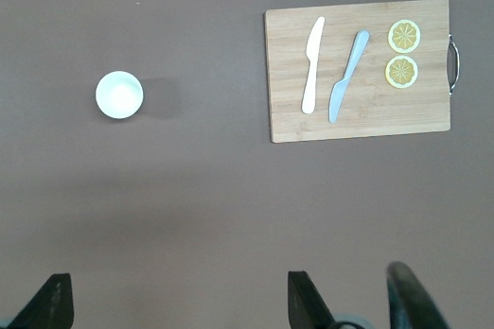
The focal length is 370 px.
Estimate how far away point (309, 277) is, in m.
0.70
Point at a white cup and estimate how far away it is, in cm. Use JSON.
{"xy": [118, 90], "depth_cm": 60.2}
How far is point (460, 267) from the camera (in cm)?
69.9
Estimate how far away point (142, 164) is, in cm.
68.5
